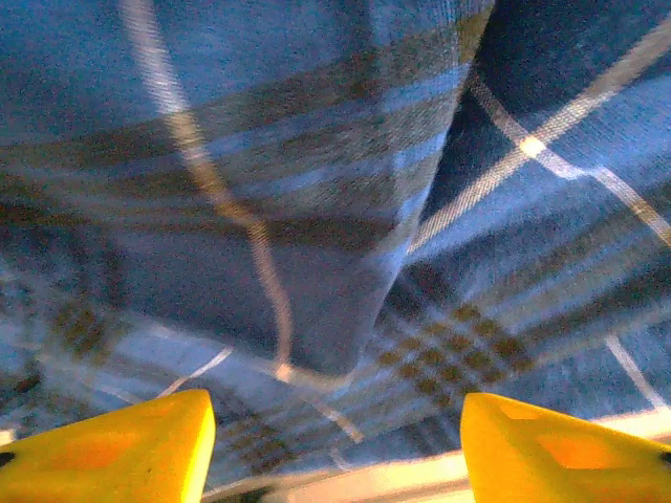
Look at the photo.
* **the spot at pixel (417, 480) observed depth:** 198 millimetres.
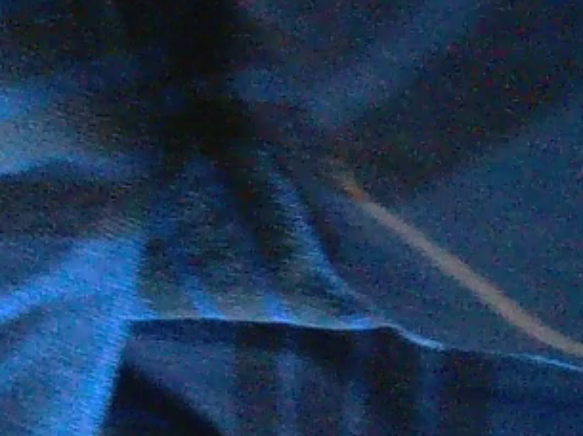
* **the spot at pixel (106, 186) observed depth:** 80 millimetres.
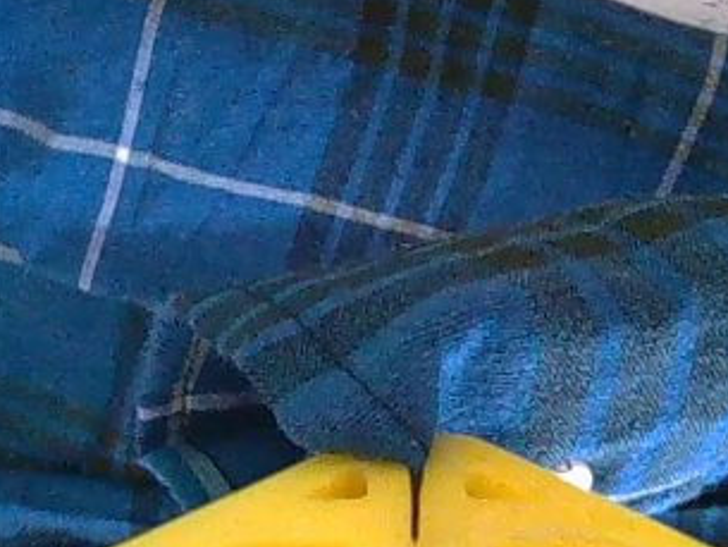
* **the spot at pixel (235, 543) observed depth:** 74 millimetres.
